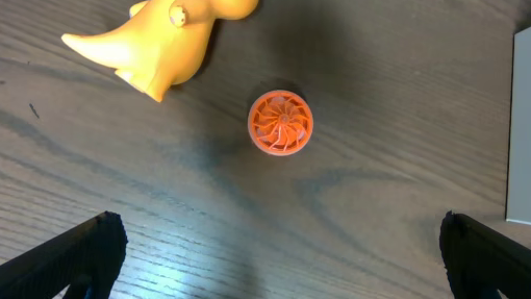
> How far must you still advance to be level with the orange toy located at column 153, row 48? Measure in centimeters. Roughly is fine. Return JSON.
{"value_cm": 15}
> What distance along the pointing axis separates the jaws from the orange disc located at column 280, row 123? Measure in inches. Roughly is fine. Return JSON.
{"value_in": 6}
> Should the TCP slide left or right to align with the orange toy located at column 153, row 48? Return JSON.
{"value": "left"}
